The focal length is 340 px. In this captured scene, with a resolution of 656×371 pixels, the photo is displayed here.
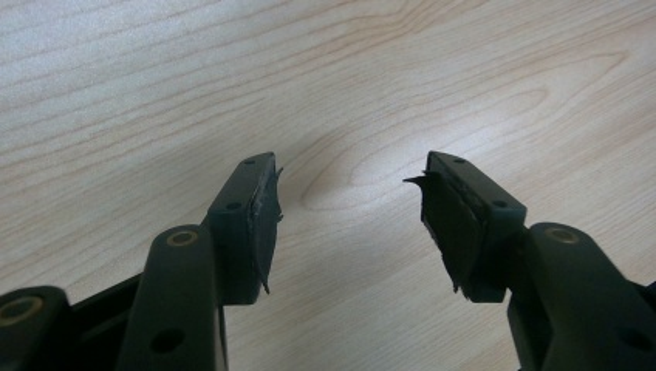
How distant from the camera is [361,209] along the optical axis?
14.3 centimetres

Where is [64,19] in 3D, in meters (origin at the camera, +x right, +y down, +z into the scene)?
(-0.088, -0.056, 0.112)

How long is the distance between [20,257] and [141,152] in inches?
2.15

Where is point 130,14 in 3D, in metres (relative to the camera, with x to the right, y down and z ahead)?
(-0.069, -0.060, 0.116)

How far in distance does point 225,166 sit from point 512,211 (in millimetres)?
98

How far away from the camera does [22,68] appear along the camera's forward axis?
0.363ft

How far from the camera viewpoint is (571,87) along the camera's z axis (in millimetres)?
160

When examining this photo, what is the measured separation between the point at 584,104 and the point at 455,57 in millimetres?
74

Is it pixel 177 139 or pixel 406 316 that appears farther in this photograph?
pixel 406 316

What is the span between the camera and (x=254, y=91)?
128mm

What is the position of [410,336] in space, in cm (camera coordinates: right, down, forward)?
(3.8, 7.0, 15.6)

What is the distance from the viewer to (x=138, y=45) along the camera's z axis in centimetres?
11.7

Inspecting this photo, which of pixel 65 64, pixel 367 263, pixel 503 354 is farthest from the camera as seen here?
pixel 503 354

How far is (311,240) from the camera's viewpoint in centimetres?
14.0

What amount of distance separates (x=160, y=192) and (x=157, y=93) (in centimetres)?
3.6

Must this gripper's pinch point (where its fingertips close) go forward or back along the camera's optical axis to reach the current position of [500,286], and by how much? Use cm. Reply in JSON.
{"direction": "back", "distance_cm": 3.1}

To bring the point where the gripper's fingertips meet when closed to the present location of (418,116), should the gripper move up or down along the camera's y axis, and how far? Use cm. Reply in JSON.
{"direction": "up", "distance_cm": 3.2}

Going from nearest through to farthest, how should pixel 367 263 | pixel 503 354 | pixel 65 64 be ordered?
pixel 65 64
pixel 367 263
pixel 503 354

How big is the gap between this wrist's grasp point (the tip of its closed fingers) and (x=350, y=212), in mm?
32

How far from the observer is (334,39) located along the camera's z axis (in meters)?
0.132

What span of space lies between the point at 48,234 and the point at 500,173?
0.185m

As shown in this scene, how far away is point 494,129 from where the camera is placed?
153 mm

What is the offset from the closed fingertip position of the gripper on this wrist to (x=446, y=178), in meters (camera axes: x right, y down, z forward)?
(0.024, -0.004, -0.016)

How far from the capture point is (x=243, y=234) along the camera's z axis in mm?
76

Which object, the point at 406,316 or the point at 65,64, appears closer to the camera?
the point at 65,64

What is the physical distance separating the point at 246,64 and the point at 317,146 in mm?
41

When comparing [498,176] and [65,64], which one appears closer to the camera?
[65,64]
